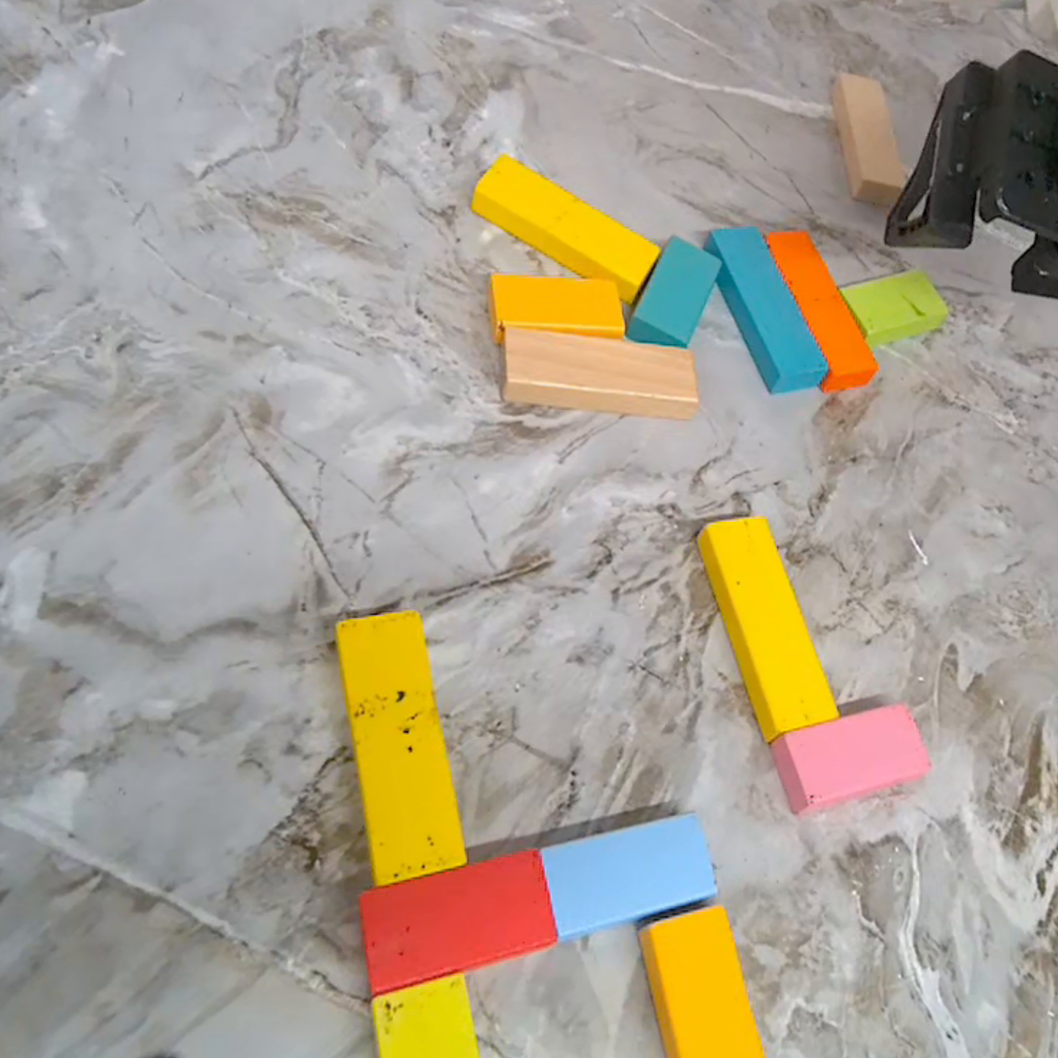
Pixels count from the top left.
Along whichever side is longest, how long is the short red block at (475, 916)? 5.9 centimetres.
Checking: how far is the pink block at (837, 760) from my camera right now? 38.1 centimetres.
